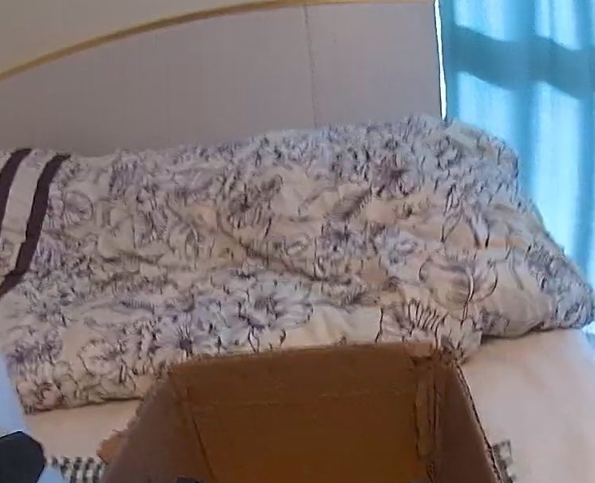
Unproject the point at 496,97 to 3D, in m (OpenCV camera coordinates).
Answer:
(0.546, -0.432, 1.282)

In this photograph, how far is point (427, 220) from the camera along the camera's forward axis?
68.7 cm

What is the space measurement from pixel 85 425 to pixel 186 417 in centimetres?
27.4

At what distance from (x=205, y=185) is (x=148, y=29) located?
633 mm

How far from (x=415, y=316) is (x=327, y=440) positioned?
0.201 meters

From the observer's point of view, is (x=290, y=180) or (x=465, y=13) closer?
(x=290, y=180)

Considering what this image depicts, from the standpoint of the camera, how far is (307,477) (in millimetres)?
392

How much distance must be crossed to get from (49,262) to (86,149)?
52.2 cm

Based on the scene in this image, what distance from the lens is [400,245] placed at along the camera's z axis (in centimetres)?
63.5

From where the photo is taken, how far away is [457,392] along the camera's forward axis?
0.988 feet

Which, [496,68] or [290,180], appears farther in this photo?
[496,68]

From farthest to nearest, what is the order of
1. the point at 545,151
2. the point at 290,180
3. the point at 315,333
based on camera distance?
the point at 545,151
the point at 290,180
the point at 315,333

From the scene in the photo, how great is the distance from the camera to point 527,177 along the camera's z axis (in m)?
1.341

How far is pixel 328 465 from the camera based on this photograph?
38.7 centimetres

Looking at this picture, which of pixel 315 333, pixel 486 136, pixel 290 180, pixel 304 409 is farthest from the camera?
pixel 486 136

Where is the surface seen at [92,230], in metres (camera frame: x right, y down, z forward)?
(-0.421, -0.039, 0.966)

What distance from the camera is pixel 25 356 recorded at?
62.7cm

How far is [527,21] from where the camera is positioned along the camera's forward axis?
1.196 meters

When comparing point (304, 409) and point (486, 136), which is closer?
point (304, 409)

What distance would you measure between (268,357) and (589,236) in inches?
53.67

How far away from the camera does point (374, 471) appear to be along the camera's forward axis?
38.7 centimetres

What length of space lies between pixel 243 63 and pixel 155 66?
0.779ft

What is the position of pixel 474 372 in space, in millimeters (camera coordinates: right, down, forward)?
(208, 146, 535)
